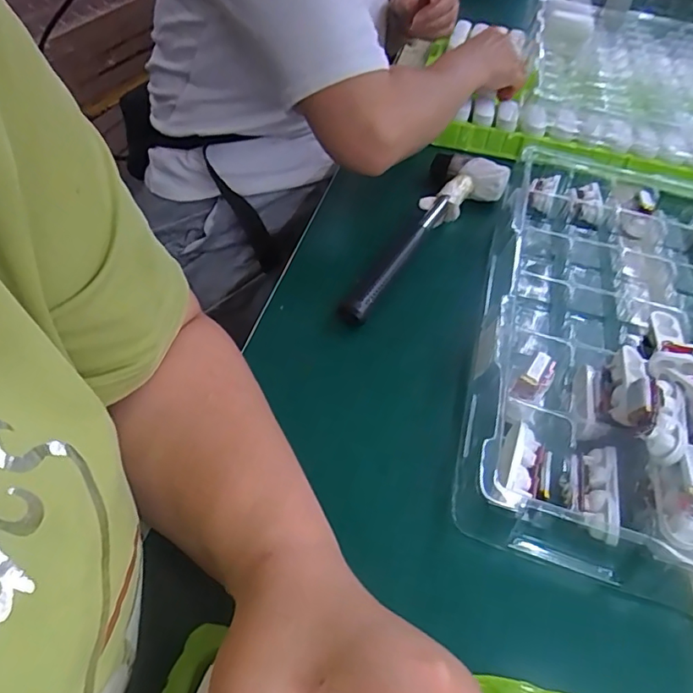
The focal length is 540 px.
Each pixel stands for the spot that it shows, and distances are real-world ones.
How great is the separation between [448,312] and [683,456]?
194 mm

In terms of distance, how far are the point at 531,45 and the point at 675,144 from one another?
0.271 m

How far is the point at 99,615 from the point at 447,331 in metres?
0.309

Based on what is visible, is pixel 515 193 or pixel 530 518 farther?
pixel 515 193

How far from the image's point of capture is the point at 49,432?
0.602 ft

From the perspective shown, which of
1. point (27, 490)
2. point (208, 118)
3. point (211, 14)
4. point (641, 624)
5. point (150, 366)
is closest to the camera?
point (27, 490)

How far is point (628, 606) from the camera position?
0.305m

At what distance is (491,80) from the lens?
0.590 m

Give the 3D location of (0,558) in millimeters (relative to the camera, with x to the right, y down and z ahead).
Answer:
(-108, 66, 164)

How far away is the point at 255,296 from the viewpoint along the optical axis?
0.638 m

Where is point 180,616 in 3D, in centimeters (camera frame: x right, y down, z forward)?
(-9.4, 15.2, 29.9)

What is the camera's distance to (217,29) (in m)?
0.488

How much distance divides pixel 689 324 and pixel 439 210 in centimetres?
22.7

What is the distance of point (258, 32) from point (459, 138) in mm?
275

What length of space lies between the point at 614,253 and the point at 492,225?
11.4 cm

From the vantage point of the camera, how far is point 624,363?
1.165 ft

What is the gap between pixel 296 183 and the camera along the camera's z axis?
62.3 cm

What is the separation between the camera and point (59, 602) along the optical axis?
175 mm

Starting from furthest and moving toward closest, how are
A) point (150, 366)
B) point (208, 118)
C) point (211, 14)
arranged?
1. point (208, 118)
2. point (211, 14)
3. point (150, 366)

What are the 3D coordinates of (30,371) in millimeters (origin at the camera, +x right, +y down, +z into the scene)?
(-107, 9, 179)

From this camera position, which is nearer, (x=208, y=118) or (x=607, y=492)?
(x=607, y=492)

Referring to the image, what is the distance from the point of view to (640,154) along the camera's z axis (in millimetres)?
582

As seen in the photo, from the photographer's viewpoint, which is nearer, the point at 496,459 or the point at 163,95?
the point at 496,459
